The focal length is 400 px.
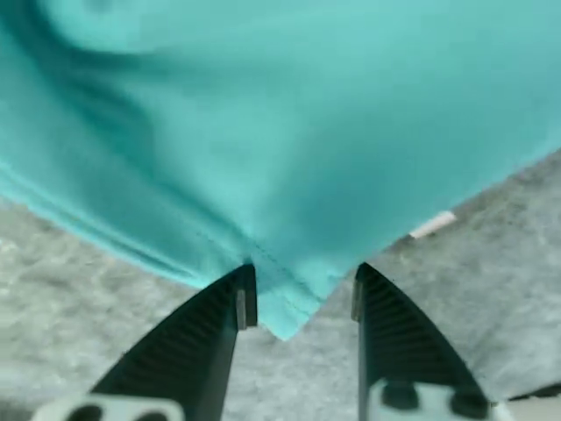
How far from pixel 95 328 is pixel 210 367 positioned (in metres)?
0.059

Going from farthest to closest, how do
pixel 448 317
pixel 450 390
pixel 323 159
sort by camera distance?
pixel 448 317, pixel 323 159, pixel 450 390

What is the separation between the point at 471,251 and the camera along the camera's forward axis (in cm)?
13.8

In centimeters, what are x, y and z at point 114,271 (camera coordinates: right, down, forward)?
(-4.7, 1.9, 11.8)

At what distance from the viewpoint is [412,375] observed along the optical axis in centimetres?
8.4

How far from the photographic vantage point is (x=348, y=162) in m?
0.118

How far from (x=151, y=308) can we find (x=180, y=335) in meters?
0.035

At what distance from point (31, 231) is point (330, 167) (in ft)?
0.273

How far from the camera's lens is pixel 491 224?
131mm

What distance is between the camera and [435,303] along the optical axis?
154 millimetres

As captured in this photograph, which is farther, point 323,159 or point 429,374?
point 323,159

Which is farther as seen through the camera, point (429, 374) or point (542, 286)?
point (542, 286)

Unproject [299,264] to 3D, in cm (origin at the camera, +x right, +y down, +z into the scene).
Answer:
(0.9, 1.9, 13.3)

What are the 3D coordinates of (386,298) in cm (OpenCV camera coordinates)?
(3.1, 2.5, 11.0)

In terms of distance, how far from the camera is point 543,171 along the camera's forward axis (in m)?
0.120

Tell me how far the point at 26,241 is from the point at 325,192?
8.4 centimetres

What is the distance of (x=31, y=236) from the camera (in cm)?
10.6

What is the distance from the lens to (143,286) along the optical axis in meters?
0.124

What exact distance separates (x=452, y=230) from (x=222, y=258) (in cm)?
7.5

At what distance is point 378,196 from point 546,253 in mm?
73

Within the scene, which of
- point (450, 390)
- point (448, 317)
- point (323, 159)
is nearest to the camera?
point (450, 390)

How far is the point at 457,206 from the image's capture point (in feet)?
0.409

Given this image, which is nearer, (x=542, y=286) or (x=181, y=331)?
(x=181, y=331)
